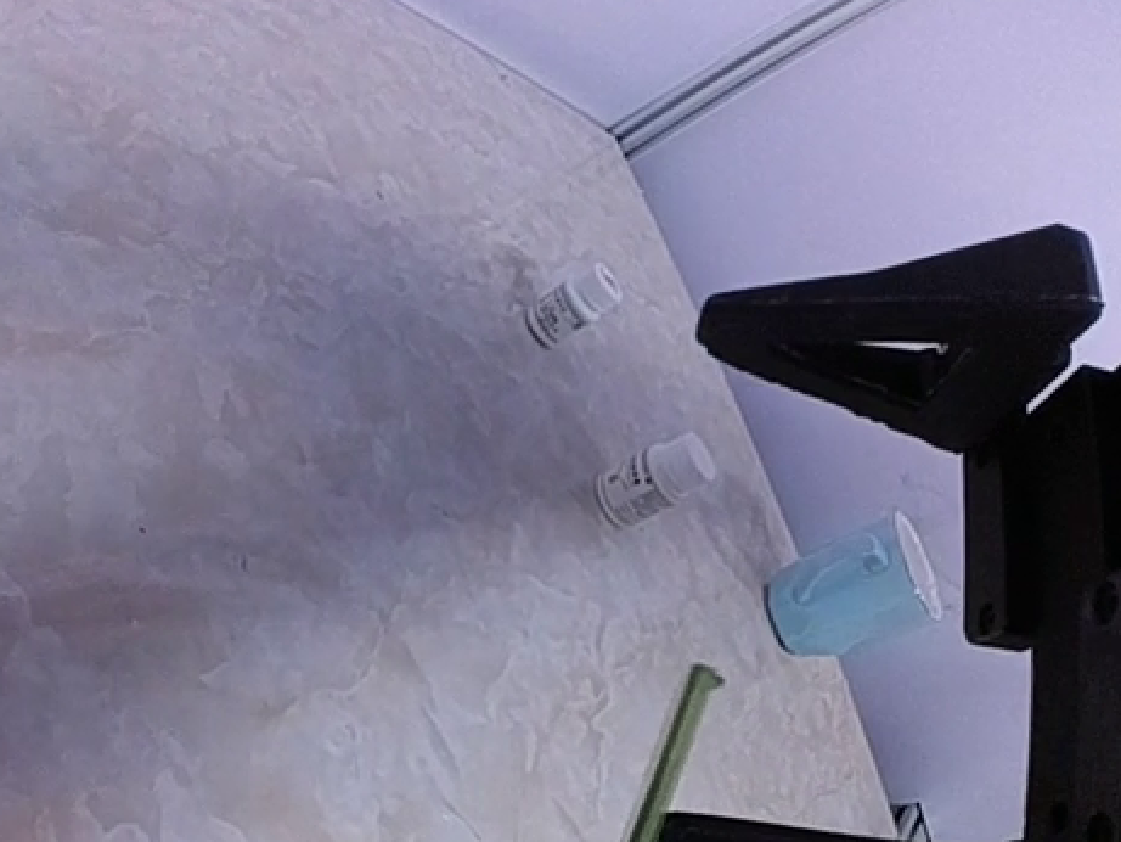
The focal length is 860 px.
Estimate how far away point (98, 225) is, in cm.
25.6
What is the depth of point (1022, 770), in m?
0.693
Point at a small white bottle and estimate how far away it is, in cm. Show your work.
Location: (662, 475)
Opposite edges: (600, 508), (707, 450)
Span in pixels = sqrt((707 - 600)**2 + (508 - 450)**2) = 122 px
Physical span ~ 6.5 cm
Depth = focal length * physical span / span in pixels = 860 * 6.5 / 122 = 45.8 cm
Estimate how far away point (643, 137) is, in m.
0.828
